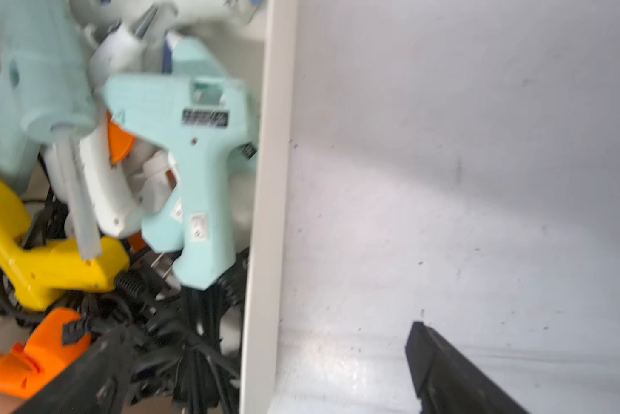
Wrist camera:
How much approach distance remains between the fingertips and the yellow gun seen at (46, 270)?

Approximately 3.6 in

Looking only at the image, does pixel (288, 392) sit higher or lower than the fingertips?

Lower

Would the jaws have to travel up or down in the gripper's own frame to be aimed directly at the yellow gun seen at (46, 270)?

Down

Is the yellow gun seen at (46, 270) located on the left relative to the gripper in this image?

Yes

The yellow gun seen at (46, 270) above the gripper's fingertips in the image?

Yes

